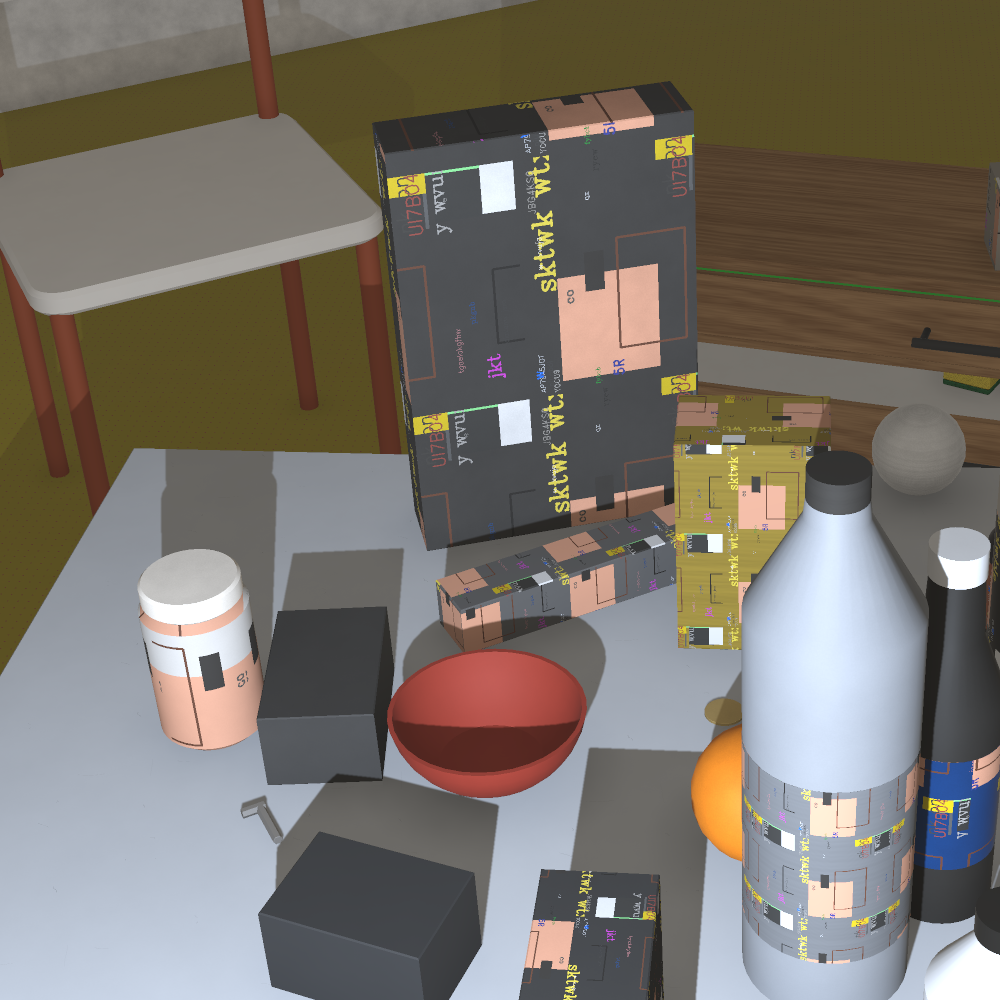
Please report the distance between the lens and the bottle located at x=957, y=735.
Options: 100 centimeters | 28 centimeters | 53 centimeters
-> 100 centimeters
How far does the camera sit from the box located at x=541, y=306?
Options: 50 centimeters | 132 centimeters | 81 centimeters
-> 132 centimeters
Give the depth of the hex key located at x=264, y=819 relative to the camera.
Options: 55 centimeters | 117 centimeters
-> 117 centimeters
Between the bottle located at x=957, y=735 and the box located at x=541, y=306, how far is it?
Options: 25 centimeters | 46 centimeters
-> 46 centimeters
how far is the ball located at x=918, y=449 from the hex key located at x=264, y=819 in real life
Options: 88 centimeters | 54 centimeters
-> 54 centimeters
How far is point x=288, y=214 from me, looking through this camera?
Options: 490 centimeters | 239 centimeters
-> 239 centimeters
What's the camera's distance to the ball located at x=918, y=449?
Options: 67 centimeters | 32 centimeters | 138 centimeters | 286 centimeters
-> 138 centimeters
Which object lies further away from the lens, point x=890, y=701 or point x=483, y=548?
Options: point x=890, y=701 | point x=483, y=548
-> point x=483, y=548
